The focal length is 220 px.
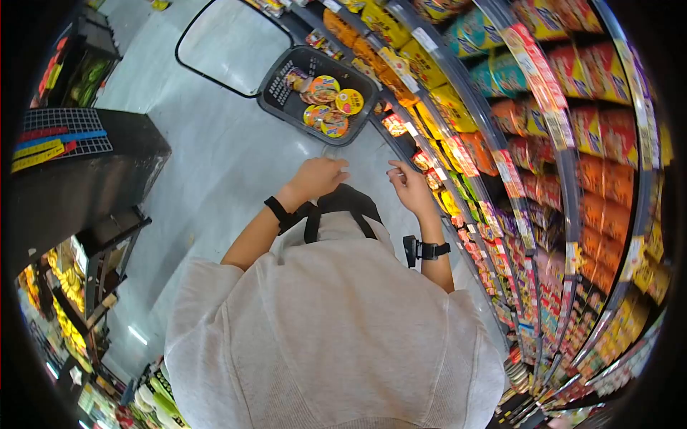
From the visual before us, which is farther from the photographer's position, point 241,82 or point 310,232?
point 241,82

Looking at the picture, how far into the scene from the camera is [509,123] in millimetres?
476

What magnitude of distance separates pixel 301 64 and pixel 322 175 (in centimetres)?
98.8

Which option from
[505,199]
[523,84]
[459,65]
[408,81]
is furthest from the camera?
[505,199]

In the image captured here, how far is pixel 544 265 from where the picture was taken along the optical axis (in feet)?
2.372

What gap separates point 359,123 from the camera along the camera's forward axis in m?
0.986

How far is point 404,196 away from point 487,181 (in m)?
0.706

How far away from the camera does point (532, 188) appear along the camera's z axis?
561 millimetres

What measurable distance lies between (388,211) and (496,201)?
0.856m

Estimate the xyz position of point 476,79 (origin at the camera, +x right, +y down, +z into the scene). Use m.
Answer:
(0.395, -0.404, 0.474)

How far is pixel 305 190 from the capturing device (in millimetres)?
442

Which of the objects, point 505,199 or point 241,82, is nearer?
point 505,199

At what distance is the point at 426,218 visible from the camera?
0.450 meters

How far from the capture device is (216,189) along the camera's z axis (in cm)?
135.1

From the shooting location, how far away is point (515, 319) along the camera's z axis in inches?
68.64

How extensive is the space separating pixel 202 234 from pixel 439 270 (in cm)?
161.8

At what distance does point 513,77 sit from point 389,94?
0.766 meters

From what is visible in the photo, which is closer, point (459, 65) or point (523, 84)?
point (523, 84)

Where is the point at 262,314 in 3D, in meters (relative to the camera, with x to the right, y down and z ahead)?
(-0.084, 0.102, 0.198)

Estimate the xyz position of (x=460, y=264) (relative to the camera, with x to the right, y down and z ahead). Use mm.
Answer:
(1204, 518, 2027)

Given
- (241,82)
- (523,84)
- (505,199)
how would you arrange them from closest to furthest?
(523,84)
(505,199)
(241,82)

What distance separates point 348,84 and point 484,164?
2.628ft

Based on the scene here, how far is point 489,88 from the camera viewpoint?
0.456 meters
